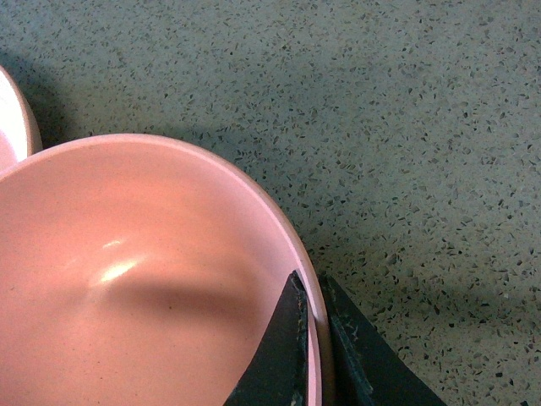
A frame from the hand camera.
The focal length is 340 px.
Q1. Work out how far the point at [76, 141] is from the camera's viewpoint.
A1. ~0.105 meters.

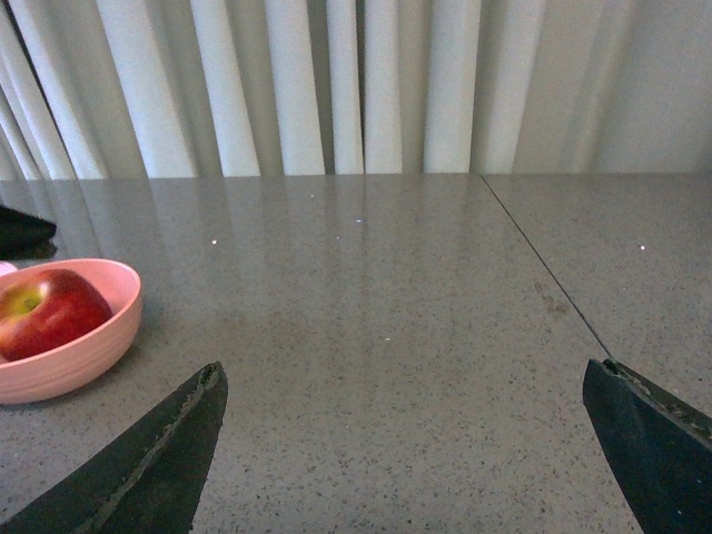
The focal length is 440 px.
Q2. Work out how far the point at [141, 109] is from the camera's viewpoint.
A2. ~0.693 meters.

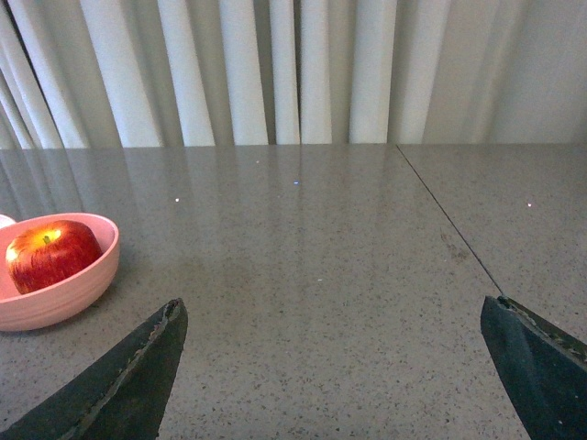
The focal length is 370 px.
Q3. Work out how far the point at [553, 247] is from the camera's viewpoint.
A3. ~0.417 meters.

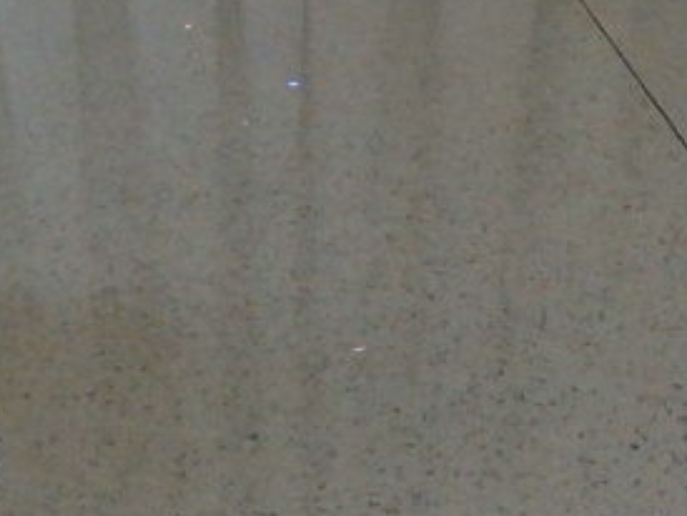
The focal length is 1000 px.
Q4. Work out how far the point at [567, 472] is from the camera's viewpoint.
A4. ~0.325 meters.

